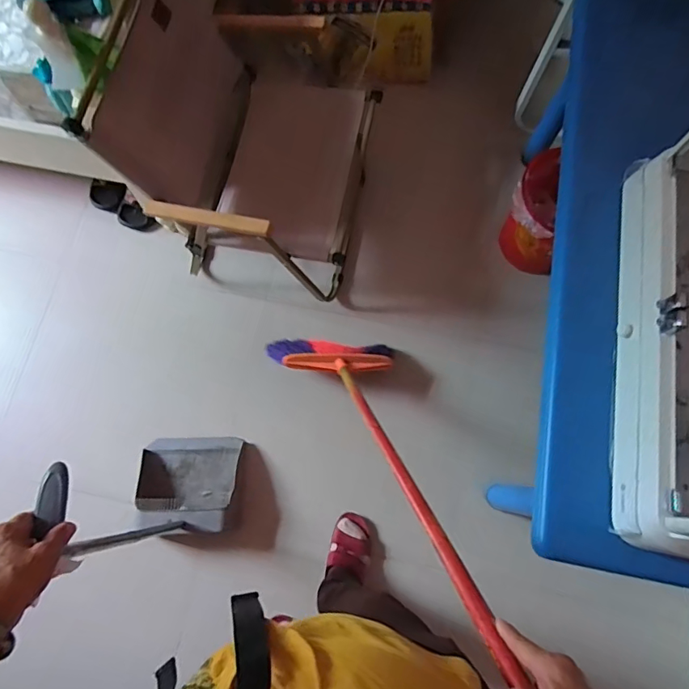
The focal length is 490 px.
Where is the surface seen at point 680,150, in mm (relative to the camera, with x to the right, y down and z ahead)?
(532, -308, 789)

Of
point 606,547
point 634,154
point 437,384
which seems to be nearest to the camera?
point 606,547

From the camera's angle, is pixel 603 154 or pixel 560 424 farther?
pixel 603 154

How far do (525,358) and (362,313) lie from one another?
0.458 metres

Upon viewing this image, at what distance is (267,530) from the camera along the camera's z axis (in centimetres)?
123.1

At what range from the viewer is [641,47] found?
938mm

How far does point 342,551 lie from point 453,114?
146.2 centimetres

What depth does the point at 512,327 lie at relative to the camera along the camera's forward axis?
1335 millimetres

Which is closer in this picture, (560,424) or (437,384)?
(560,424)

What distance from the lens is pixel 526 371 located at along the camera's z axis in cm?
130.5

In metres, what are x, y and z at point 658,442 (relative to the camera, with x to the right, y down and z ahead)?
(0.445, 0.140, 0.702)

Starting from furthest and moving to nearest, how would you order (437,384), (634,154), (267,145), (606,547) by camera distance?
(437,384)
(267,145)
(634,154)
(606,547)

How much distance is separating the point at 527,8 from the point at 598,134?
96.2cm

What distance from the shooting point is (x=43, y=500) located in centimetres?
52.3

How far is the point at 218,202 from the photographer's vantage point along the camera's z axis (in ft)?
4.043

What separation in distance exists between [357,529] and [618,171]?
3.165ft

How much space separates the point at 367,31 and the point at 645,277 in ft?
3.367

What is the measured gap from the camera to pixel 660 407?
0.714 metres

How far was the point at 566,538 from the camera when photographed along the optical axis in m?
0.761

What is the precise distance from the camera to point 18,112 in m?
1.096

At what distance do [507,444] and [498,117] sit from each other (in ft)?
3.869

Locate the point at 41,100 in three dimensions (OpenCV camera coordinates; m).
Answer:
(-0.641, -0.515, 1.036)

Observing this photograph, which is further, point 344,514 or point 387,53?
point 387,53
